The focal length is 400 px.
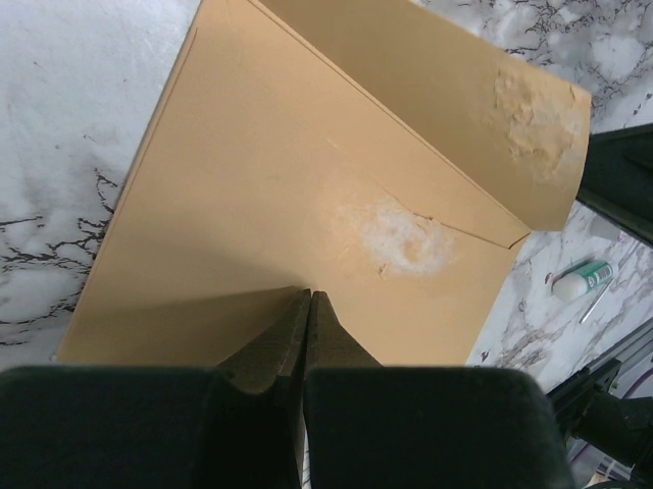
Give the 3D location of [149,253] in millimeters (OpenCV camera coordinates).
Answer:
(-51, 1, 112)

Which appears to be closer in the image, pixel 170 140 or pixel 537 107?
pixel 170 140

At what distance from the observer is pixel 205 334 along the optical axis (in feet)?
0.431

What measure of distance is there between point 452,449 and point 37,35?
10.8 cm

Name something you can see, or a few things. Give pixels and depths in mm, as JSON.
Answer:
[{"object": "envelope", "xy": [265, 194], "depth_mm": 128}]

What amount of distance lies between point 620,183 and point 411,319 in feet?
0.361

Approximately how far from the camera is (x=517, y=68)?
0.149 metres

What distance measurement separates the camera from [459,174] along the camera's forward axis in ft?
0.608

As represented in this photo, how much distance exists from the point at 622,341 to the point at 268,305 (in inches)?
22.08

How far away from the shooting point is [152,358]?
0.403 ft

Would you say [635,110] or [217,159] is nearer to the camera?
[217,159]

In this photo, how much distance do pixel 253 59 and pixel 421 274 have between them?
12.2 centimetres

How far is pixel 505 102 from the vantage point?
156mm

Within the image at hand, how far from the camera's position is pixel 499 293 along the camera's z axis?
0.832ft

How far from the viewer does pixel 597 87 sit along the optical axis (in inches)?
9.62

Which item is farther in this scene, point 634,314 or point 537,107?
point 634,314

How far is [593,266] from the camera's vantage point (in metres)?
0.317

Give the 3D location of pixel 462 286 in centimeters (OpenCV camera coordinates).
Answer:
(7.3, 2.0, 21.9)
